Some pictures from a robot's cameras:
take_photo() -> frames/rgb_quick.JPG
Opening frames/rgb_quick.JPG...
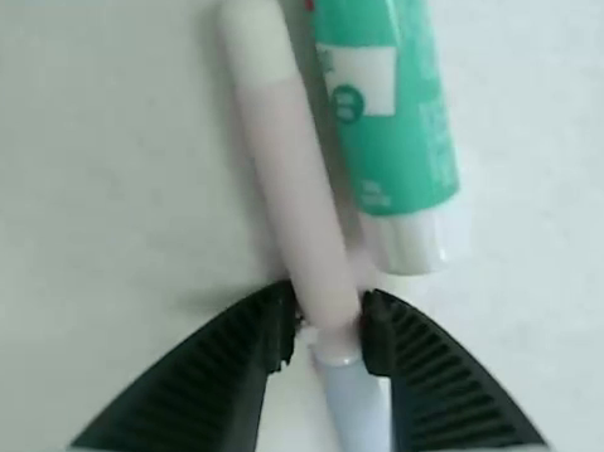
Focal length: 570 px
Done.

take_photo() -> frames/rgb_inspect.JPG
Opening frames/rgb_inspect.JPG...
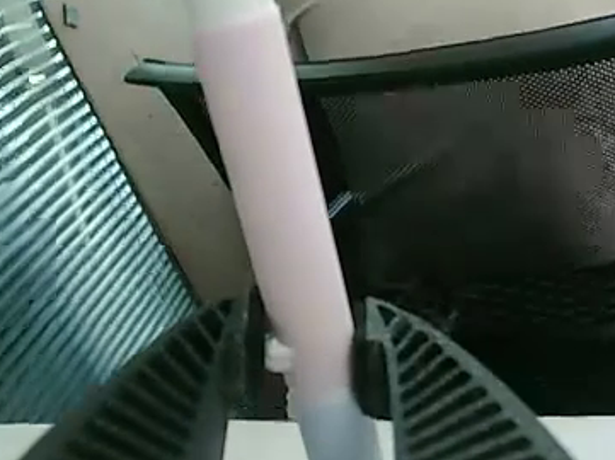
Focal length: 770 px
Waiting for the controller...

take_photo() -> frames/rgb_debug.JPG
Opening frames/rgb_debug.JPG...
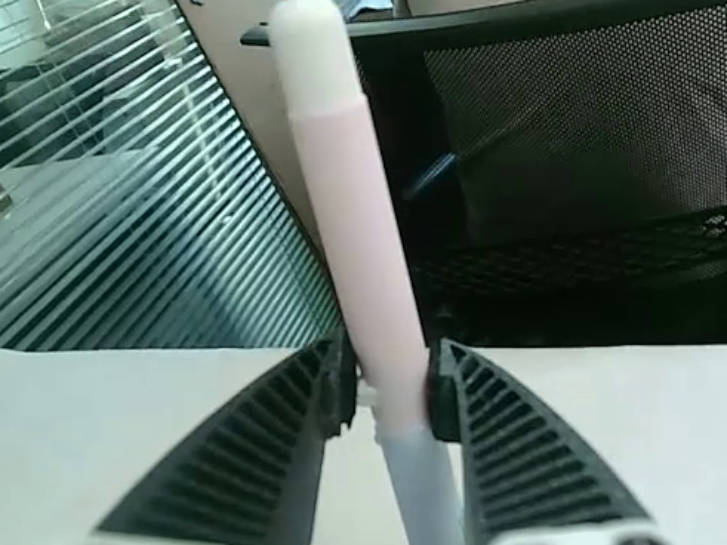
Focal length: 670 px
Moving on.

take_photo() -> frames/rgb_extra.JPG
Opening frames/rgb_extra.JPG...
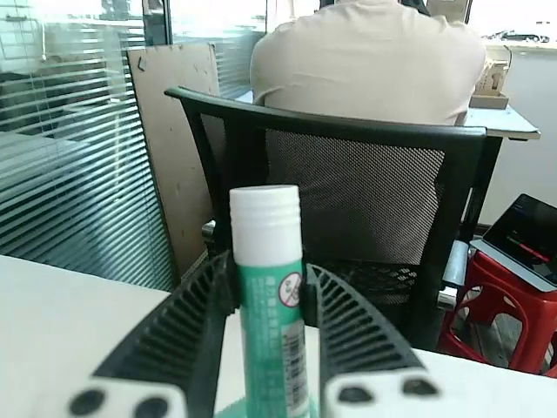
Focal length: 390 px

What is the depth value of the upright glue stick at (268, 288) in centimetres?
12.4 cm

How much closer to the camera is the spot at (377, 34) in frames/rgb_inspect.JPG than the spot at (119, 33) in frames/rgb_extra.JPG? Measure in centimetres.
11.9 cm

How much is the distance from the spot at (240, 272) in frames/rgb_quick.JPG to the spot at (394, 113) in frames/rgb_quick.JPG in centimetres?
5.8 cm

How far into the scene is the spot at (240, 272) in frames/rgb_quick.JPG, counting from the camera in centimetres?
14.6 cm

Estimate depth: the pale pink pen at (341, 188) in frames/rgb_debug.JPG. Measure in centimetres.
11.5 cm

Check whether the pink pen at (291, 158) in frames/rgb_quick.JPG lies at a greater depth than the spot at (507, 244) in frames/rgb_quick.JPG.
no

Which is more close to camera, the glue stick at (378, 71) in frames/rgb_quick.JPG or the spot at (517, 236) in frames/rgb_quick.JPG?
the glue stick at (378, 71) in frames/rgb_quick.JPG

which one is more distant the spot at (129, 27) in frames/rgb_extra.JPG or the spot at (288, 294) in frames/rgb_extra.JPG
the spot at (129, 27) in frames/rgb_extra.JPG

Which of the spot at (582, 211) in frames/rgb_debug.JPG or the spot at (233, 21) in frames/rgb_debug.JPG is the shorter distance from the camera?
the spot at (582, 211) in frames/rgb_debug.JPG

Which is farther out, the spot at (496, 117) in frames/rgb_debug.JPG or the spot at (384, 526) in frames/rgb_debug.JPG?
the spot at (496, 117) in frames/rgb_debug.JPG

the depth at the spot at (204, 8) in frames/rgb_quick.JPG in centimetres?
12.1 cm

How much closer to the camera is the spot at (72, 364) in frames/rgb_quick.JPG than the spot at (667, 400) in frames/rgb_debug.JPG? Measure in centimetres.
25.6 cm

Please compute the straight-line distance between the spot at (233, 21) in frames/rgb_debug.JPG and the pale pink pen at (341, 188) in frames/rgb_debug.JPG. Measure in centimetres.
75.6 cm

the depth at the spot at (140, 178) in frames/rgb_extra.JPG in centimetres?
98.0 cm

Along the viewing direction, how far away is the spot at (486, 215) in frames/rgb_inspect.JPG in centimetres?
72.7 cm

